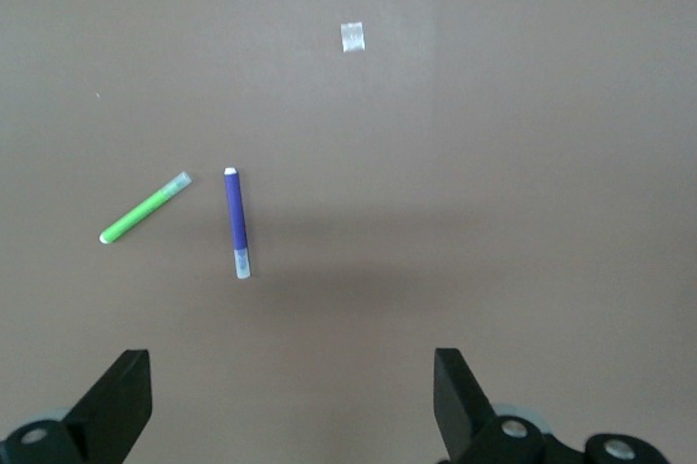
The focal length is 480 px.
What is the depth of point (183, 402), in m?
0.610
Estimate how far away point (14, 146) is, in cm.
57.2
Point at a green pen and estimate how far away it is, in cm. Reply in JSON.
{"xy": [179, 182], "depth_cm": 56.7}
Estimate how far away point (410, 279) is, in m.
0.578
